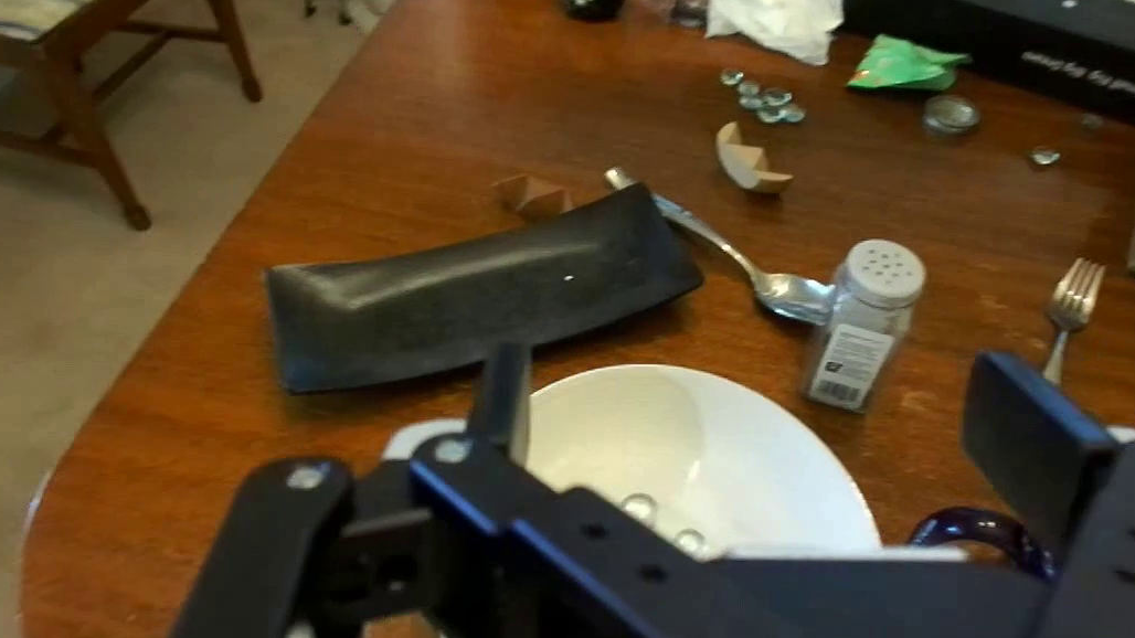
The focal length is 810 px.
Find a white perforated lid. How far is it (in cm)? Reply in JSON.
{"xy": [886, 273], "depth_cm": 42.5}
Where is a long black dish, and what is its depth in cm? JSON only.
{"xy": [475, 294], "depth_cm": 50.9}
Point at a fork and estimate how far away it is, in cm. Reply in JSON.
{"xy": [1071, 305], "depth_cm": 54.8}
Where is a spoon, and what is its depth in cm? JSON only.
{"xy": [796, 298], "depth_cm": 53.0}
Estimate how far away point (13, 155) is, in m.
1.783
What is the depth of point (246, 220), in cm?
58.0
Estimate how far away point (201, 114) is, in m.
1.907
